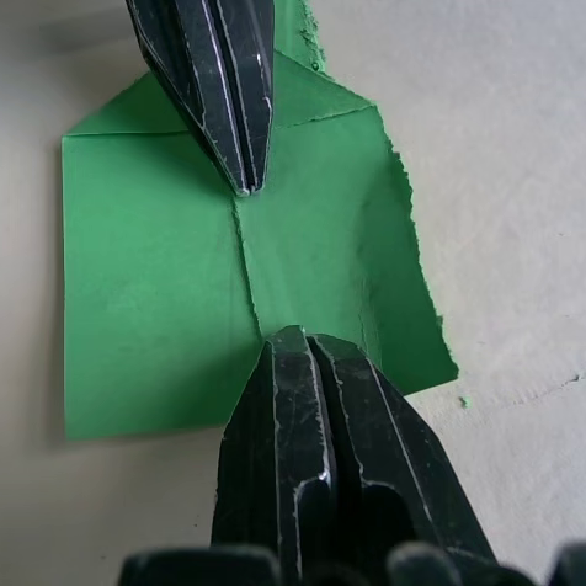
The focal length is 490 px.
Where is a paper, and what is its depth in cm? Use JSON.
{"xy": [184, 271], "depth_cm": 11.5}
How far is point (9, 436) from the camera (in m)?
0.102
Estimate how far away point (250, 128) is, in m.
0.113
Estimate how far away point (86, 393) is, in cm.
10.3
